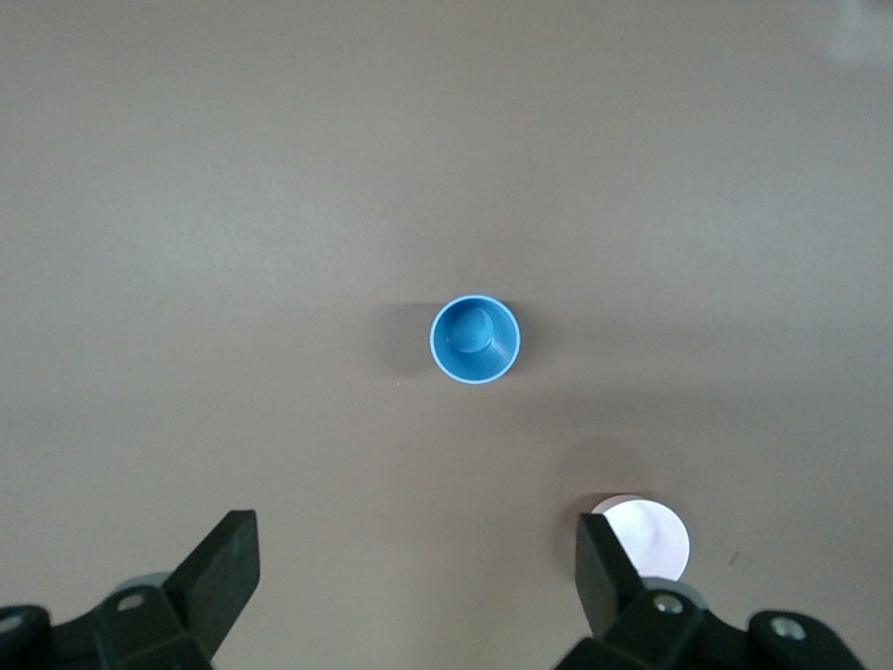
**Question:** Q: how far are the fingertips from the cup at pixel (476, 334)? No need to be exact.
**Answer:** 44 centimeters

